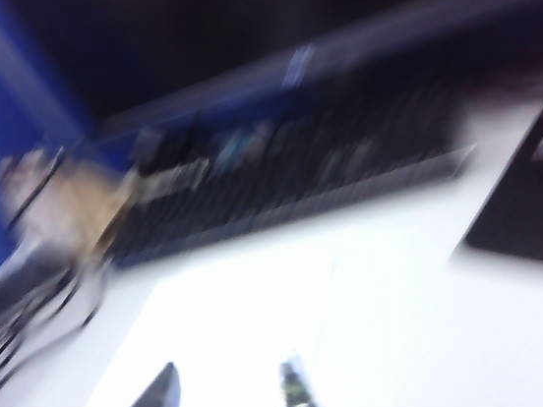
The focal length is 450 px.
Question: how much further is the spot at pixel (206, 122) than the spot at pixel (403, 153) from the cam
(Unit: cm)
Answer: The spot at pixel (206, 122) is farther by 22.4 centimeters.

Question: Let me know the depth of the spot at pixel (325, 327). (Unit: cm)
Answer: 34.0 centimeters.

Question: Camera distance of the spot at pixel (434, 403), in cm?
Answer: I'd estimate 26.0 centimeters.

Question: Checking: how far is the spot at pixel (19, 166) from my camera right now, in cm?
Answer: 59.7 centimeters, roughly.

Question: Using depth, how far is the spot at pixel (325, 327) from the spot at pixel (206, 122), in cm?
Answer: About 38.5 centimeters apart.

Question: how far apart the spot at pixel (326, 243) and the spot at pixel (434, 403)
(Unit: cm)
Answer: Roughly 18.2 centimeters.

Question: Let me know the depth of the spot at pixel (326, 243). (Unit: cm)
Answer: 41.9 centimeters.

